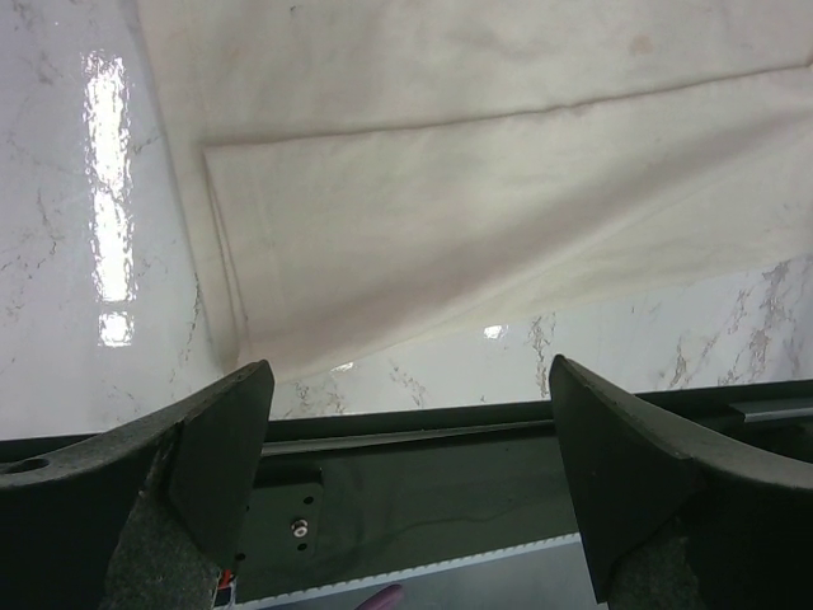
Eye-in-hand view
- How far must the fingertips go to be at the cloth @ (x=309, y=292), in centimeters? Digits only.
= 14.0
